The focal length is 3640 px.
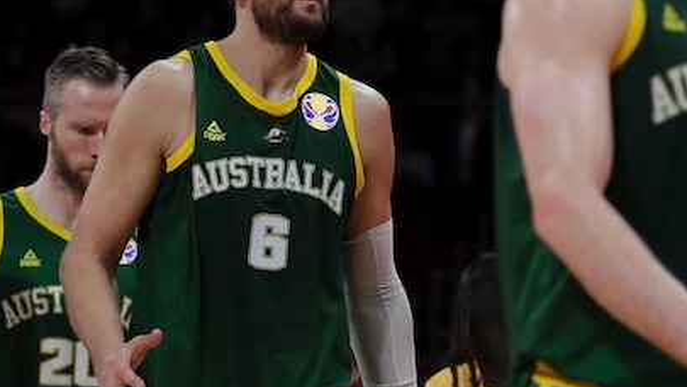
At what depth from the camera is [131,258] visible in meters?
13.6

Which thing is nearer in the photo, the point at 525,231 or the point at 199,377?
the point at 525,231

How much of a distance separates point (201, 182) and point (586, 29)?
391 centimetres

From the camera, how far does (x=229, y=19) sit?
3464cm

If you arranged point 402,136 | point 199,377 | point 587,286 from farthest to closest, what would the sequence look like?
point 402,136
point 199,377
point 587,286

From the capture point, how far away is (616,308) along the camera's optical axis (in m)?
6.47

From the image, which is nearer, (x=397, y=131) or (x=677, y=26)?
(x=677, y=26)

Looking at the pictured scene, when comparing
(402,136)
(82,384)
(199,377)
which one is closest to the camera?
(199,377)

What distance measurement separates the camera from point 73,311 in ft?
35.1

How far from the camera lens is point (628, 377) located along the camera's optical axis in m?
7.01

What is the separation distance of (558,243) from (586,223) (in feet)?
0.30

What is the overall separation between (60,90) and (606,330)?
22.5 ft

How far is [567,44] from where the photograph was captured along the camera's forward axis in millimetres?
6837

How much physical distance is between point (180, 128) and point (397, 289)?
1045mm

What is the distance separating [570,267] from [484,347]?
4901mm

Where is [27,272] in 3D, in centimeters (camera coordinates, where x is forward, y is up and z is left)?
(1349, -29, 117)

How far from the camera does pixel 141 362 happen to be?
34.0 feet

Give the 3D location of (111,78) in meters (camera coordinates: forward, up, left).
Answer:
(13.88, 0.44, 0.89)

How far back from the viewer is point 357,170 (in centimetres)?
1100

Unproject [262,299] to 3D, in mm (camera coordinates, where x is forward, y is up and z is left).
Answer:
(10570, -308, 236)

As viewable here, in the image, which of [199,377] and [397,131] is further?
[397,131]

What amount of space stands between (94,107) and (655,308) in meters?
7.46

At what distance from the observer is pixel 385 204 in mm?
11240
